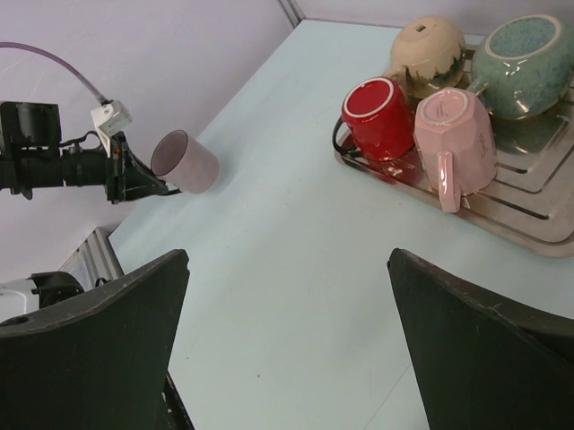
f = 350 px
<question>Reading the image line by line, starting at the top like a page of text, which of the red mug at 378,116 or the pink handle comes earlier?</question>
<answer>the red mug</answer>
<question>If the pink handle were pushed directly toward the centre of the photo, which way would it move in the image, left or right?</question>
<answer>left</answer>
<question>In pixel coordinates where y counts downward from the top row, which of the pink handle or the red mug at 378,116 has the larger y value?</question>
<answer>the pink handle</answer>
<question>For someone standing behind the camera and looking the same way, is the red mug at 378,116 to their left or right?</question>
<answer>right</answer>
